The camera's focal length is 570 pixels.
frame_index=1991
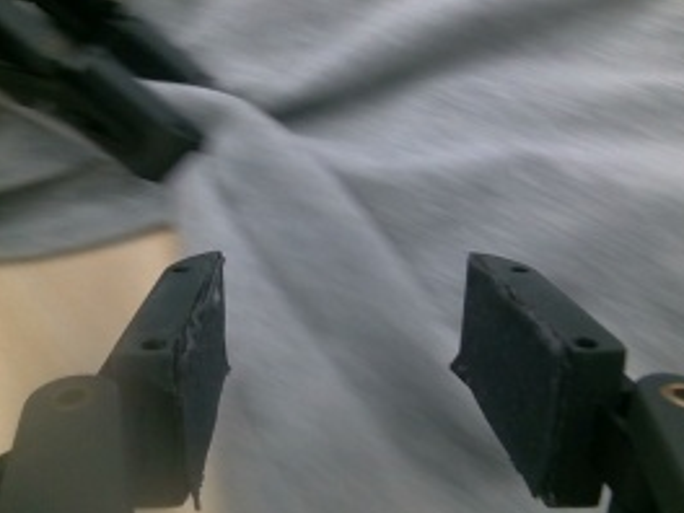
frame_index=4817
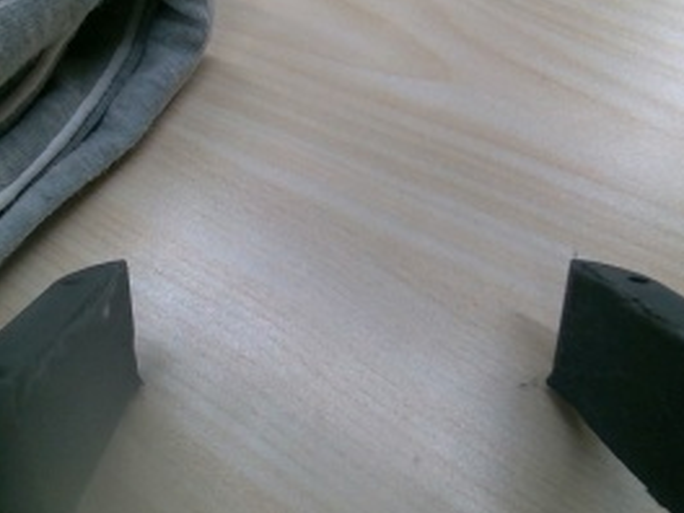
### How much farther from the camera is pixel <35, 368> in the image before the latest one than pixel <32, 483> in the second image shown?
81 millimeters

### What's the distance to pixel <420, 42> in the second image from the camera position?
about 149 millimeters

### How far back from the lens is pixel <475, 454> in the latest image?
about 99 millimeters

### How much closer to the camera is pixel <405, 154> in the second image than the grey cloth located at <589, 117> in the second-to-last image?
45 millimeters

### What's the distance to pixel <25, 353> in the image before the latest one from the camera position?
about 143 millimeters

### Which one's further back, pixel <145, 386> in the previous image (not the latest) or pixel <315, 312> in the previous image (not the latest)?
pixel <315, 312> in the previous image (not the latest)

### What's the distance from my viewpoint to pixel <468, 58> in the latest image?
about 147 millimeters

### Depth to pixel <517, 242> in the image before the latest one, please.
about 150 millimeters

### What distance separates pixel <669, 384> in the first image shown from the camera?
about 70 millimeters

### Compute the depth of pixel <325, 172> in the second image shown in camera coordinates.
about 127 millimeters

